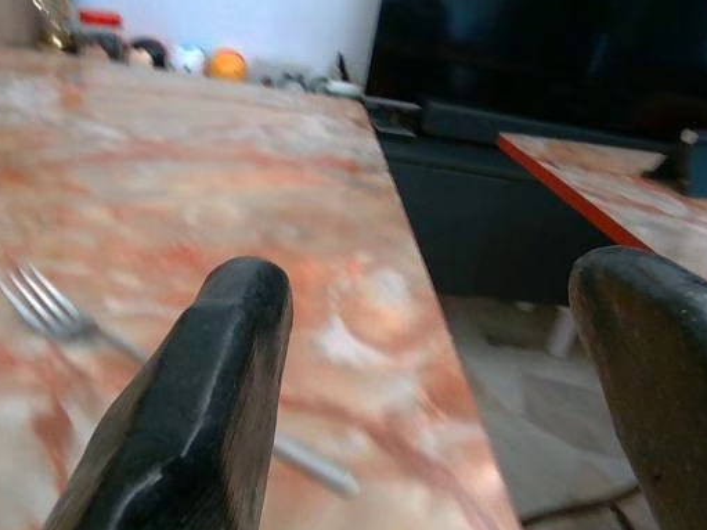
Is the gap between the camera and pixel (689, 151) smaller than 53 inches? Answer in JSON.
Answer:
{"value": true}
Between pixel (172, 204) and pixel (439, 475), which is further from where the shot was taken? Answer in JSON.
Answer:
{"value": "pixel (172, 204)"}
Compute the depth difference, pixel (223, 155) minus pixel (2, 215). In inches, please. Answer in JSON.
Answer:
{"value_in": 7.6}
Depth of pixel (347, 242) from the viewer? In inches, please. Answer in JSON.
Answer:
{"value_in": 16.8}
